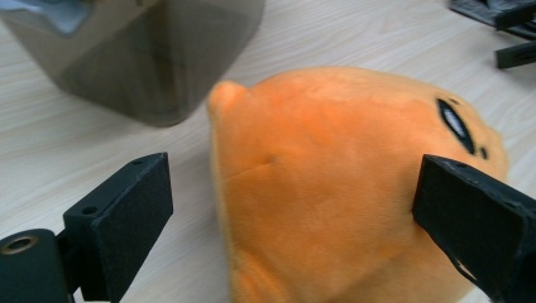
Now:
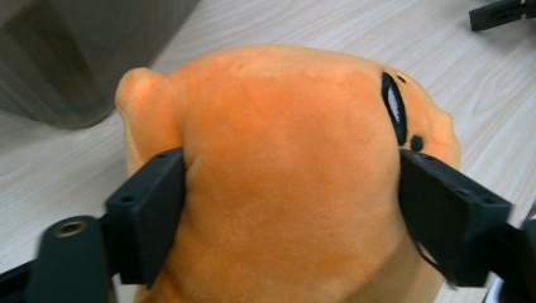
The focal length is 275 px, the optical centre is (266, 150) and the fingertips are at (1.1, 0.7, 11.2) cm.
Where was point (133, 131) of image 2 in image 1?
[219, 133]
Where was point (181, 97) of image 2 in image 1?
[264, 109]
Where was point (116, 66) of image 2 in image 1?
[194, 79]
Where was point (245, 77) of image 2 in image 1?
[321, 100]
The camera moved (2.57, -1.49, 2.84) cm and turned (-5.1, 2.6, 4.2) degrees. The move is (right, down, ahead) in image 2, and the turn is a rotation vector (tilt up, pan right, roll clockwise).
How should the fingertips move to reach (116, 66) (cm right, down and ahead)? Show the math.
Same point in image 1: (194, 79)
Lens distortion: small
With the camera's turn undone = (194, 79) rotated by (5.1, -2.6, -4.2) degrees = (172, 57)
Parallax in x = 172 − 116 = 56 px
Pixels from centre = 172 − 266 = -94 px
Depth = (focal length × move right − pixels from centre × move ahead) ÷ parallax = (275 × 2.57 − (-94) × 2.84) ÷ 56 = (706.75 − (-266.96)) ÷ 56 = 973.71 ÷ 56 = 17.4 cm
Right of the camera = (x − centre x) × depth ÷ focal length = (116 − 266) × 17.4 ÷ 275 = -9.5 cm
Down from the camera = (y − centre y) × depth ÷ focal length = (66 − 150) × 17.4 ÷ 275 = -5.3 cm
Offset = (right, down, depth) − fingertips = (-9.5, -5.3, 17.4) − (1.1, 0.7, 11.2) = (-10.6, -6.0, 6.2) cm
Between the fingers? no
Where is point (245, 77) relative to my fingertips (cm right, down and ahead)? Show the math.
Same point in image 1: (321, 100)
Lens distortion: small
With the camera's turn undone = (321, 100) rotated by (5.1, -2.6, -4.2) degrees = (304, 71)
Parallax in x = 304 − 245 = 59 px
Pixels from centre = 304 − 266 = 38 px
Depth = (focal length × move right − pixels from centre × move ahead) ÷ parallax = (275 × 2.57 − 38 × 2.84) ÷ 59 = (706.75 − 107.92) ÷ 59 = 598.83 ÷ 59 = 10.1 cm
Right of the camera = (x − centre x) × depth ÷ focal length = (245 − 266) × 10.1 ÷ 275 = -0.8 cm
Down from the camera = (y − centre y) × depth ÷ focal length = (77 − 150) × 10.1 ÷ 275 = -2.7 cm
Offset = (right, down, depth) − fingertips = (-0.8, -2.7, 10.1) − (1.1, 0.7, 11.2) = (-1.9, -3.4, -1.1) cm
Between the fingers? no
